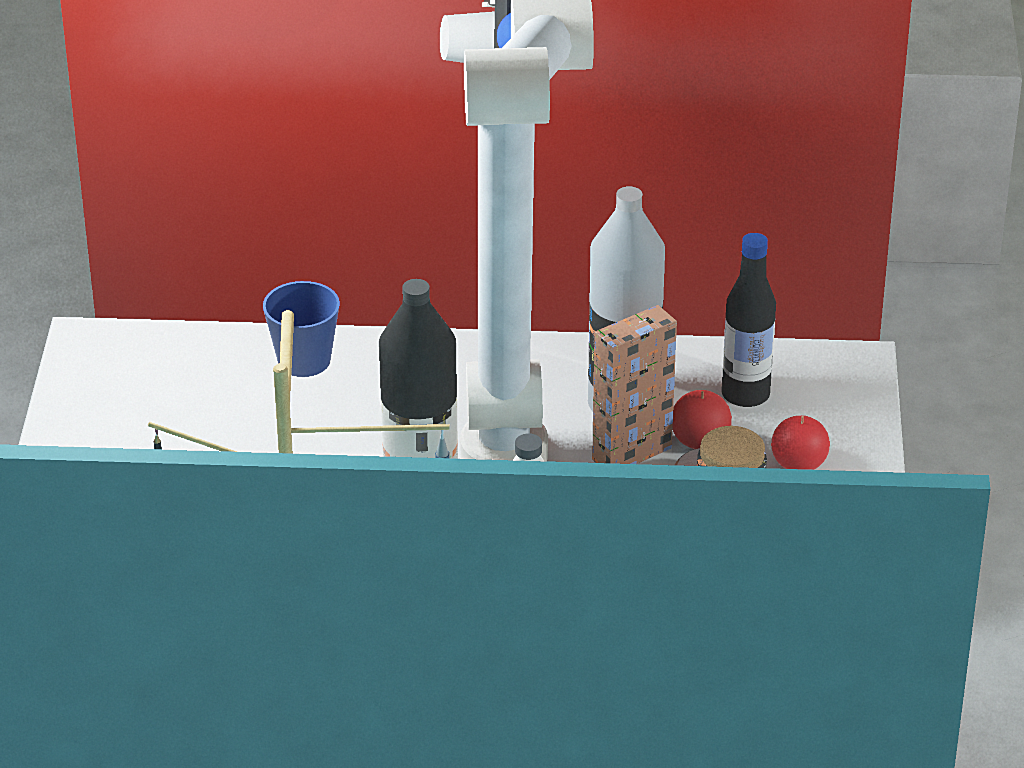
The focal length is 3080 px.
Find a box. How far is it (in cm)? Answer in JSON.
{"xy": [634, 388], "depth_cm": 359.6}
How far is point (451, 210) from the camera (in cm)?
412.2
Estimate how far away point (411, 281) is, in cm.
344.2
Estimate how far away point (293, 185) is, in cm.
410.8
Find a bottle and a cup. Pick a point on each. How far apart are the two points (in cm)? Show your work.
Bottle: at (418, 377), depth ≈ 346.0 cm
Cup: at (308, 324), depth ≈ 349.4 cm
Gap in the image plane ≈ 14.0 cm
Depth gap = 349.4 - 346.0 = 3.4 cm
Straight-line distance = √(gap in the image plane² + depth gap²) = √(14.0² + 3.4²) = 14.4 cm
